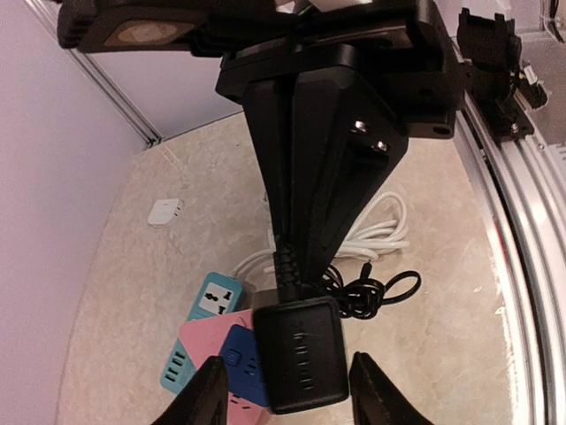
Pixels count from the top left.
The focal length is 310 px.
Prompt: For the plug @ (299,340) to reach the blue cube socket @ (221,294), which depth direction relative to the camera is needed: farther or closer?
Response: Farther

Prompt: If the blue cube socket stays perfectly still, does the gripper have to move to the right to line up with it? True or false?
Response: False

